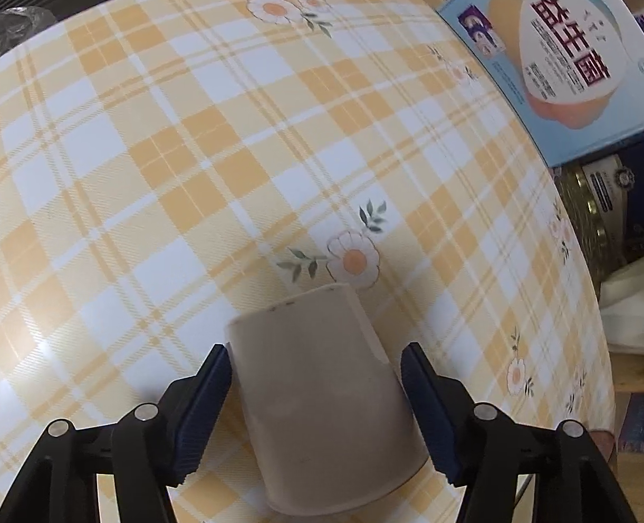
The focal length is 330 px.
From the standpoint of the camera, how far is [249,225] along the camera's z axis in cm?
14.7

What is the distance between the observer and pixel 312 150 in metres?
0.169

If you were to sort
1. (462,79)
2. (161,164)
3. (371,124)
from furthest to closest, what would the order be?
(462,79) > (371,124) > (161,164)

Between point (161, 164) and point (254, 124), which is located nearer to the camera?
point (161, 164)

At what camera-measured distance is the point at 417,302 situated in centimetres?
18.0

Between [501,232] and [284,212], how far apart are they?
0.180 metres

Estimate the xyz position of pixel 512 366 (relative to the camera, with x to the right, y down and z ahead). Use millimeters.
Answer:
(150, 82, 214)

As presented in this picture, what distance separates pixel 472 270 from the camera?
207 millimetres

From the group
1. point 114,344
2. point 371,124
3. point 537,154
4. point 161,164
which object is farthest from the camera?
point 537,154

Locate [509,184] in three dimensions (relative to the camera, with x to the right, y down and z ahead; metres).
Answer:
(0.169, -0.070, 0.252)

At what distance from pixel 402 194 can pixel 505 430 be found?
150 millimetres

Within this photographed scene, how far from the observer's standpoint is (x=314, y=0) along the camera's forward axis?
19.8 centimetres

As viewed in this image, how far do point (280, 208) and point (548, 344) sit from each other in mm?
272

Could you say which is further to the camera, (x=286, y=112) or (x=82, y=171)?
(x=286, y=112)

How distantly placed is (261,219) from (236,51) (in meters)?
0.109

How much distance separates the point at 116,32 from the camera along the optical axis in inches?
5.04

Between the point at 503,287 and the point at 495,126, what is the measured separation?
0.161 metres

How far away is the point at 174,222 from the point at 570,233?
0.406 m

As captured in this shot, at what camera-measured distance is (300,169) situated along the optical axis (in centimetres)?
16.3

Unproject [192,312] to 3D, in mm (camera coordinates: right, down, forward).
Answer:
(-55, 22, 129)

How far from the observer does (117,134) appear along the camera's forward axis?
0.124 metres

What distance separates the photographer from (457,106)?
0.790 ft

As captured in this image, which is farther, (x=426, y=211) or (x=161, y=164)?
(x=426, y=211)
